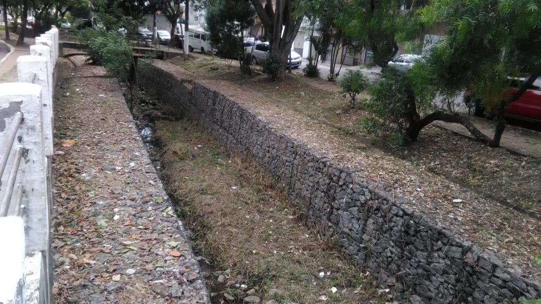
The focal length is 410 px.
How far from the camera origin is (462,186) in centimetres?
605

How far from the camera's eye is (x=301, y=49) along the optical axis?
108ft

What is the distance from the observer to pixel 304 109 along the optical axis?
10.8 meters

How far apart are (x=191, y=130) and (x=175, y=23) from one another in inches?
713

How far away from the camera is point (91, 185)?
5.00m

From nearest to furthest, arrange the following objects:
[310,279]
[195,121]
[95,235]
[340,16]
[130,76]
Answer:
[95,235], [310,279], [340,16], [195,121], [130,76]

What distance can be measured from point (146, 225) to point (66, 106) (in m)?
5.72

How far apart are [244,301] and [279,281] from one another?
0.52 metres

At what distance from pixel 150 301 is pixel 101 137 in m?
4.24

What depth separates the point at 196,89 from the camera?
1289 cm

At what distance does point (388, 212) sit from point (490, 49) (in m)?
2.49

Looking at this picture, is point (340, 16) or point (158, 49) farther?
point (158, 49)

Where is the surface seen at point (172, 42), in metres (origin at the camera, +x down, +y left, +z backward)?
(-7.50, 6.74, -28.09)

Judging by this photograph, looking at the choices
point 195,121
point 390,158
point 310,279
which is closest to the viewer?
point 310,279

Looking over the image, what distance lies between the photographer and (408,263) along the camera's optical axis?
4.82 meters

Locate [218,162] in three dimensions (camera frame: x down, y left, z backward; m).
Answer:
(0.24, 1.23, -9.61)

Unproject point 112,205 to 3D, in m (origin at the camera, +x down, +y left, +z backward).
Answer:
(0.60, 1.78, -4.59)

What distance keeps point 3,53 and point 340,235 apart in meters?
21.1

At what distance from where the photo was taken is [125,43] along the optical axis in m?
12.8

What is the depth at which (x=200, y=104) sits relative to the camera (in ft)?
40.8

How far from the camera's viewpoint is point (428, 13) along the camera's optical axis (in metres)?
4.92

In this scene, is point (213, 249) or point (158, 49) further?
point (158, 49)

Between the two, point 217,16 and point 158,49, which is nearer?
point 217,16
